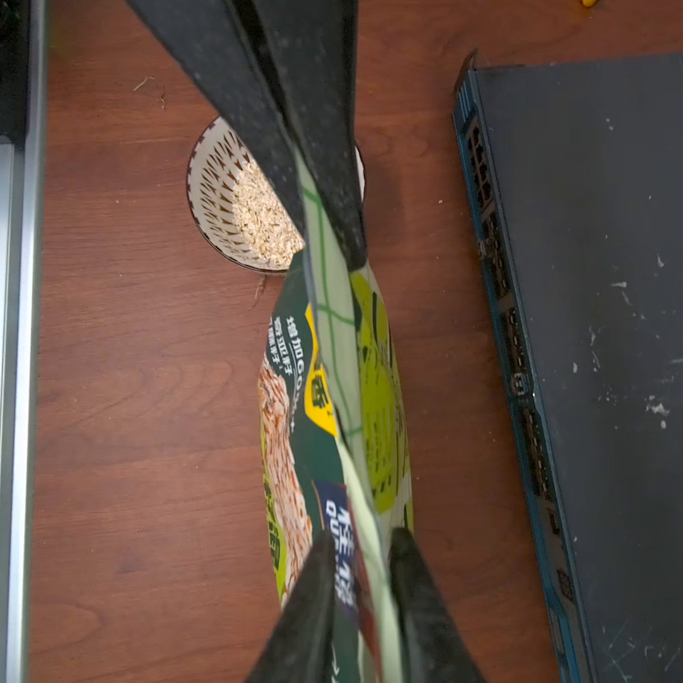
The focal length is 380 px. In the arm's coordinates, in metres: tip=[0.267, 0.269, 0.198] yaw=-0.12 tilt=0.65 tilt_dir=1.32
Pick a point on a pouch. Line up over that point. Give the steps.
Pouch: pixel (342, 385)
Spot straight below the gripper: (387, 557)
Gap right in the picture: about -0.013 m
Gap up in the picture: about 0.038 m
Picture right, in the arm's axes = (cos(yaw), sin(yaw)) = (cos(-0.12), sin(-0.12)) = (0.993, -0.120)
Picture up, in the arm's axes = (-sin(yaw), cos(yaw)) = (0.120, 0.993)
Move = gap right * picture right + gap up * picture up = -0.013 * (0.993, -0.120) + 0.038 * (0.120, 0.993) = (-0.008, 0.039) m
Goal = tip + move = (0.267, 0.269) + (-0.008, 0.039) = (0.259, 0.308) m
Length of the move = sqrt((-0.008)^2 + 0.039^2) = 0.040 m
Lined up already (within 0.02 m)? 0.040 >= 0.02, so no
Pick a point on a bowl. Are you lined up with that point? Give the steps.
Bowl: pixel (214, 194)
Spot straight below the gripper: (387, 557)
Gap right in the picture: about -0.097 m
Gap up in the picture: about 0.168 m
Picture right, in the arm's axes = (cos(yaw), sin(yaw)) = (cos(-0.12), sin(-0.12)) = (0.993, -0.120)
Picture up, in the arm's axes = (-sin(yaw), cos(yaw)) = (0.120, 0.993)
Move = gap right * picture right + gap up * picture up = -0.097 * (0.993, -0.120) + 0.168 * (0.120, 0.993) = (-0.076, 0.178) m
Goal = tip + move = (0.267, 0.269) + (-0.076, 0.178) = (0.191, 0.447) m
Length of the move = sqrt((-0.076)^2 + 0.178^2) = 0.194 m
Lined up (within 0.02 m)? 0.194 >= 0.02, so no
